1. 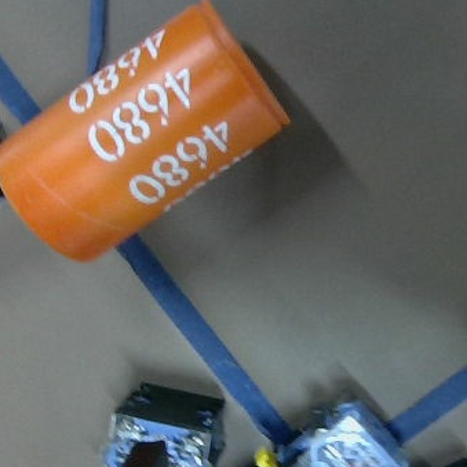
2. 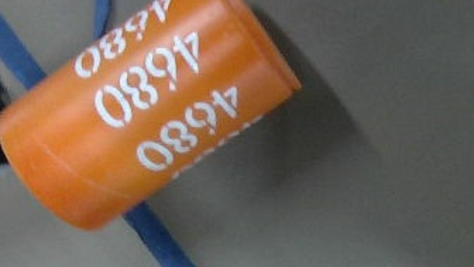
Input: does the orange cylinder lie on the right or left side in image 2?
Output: left
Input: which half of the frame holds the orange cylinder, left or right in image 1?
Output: left
